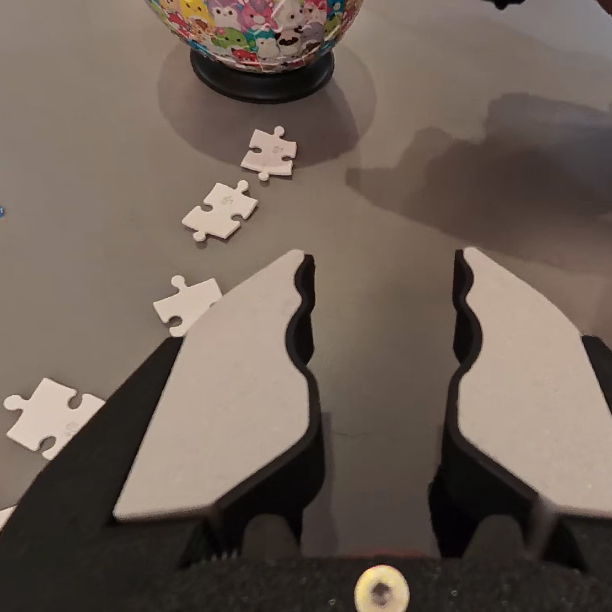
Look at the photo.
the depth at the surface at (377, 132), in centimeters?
26.8 centimeters

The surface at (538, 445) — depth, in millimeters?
65 millimeters

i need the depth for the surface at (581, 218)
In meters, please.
0.236 meters

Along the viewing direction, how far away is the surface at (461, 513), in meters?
0.173 meters

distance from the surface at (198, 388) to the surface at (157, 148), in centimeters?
21.3 centimeters

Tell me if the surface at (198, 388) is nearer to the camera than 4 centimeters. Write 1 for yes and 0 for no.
0

